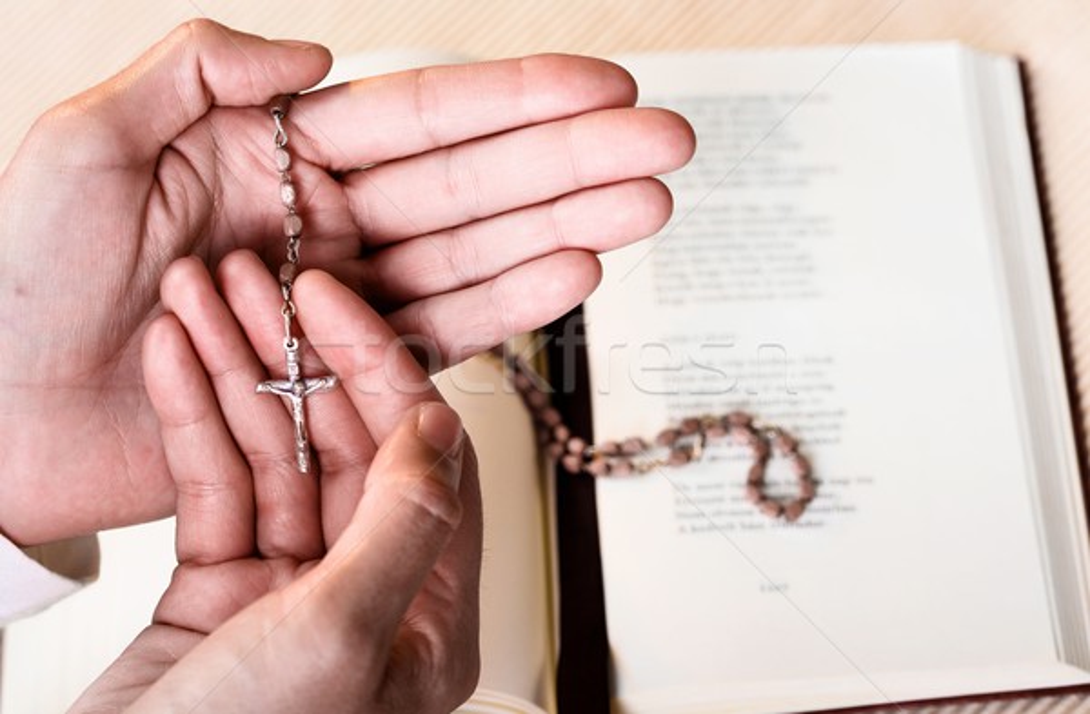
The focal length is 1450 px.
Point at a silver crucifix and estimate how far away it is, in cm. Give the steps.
Pixel: (297, 398)
Endpoints: (291, 338), (304, 473)
Span in pixels = √((304 - 291)² + (473 - 338)²) = 136 px
True span ≈ 3.1 cm
Depth = focal length × true span / span in pixels = 1450 × 3.1 / 136 = 33.1 cm
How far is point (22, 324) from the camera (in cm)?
33.2
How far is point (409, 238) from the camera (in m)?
0.360
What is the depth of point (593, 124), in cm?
33.4
